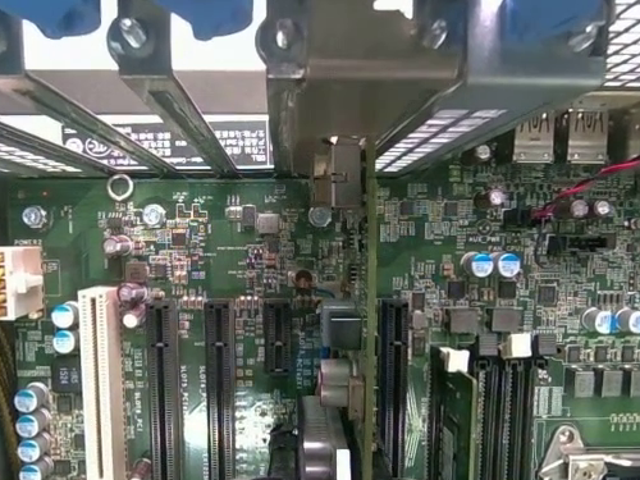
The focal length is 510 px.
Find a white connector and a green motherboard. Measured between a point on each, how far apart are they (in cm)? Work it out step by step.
White connector: at (9, 282), depth: about 15.5 cm
Green motherboard: at (206, 233), depth: about 17.8 cm
Difference in the image plane: about 6.0 cm
Depth difference = 17.8 - 15.5 = 2.3 cm
Distance = sqrt(difference in the image plane^2 + depth difference^2) = sqrt(6.0^2 + 2.3^2) = 6.4 cm
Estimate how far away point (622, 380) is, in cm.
18.1
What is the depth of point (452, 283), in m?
0.181
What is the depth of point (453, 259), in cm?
18.1
